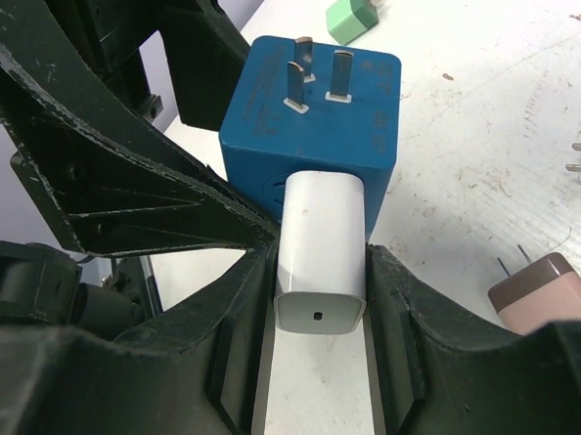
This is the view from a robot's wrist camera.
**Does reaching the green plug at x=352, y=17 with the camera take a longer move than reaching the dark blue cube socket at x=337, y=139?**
yes

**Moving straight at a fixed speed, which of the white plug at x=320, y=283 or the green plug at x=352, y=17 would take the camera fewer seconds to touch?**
the white plug

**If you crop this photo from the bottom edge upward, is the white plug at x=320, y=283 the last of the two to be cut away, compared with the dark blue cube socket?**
no

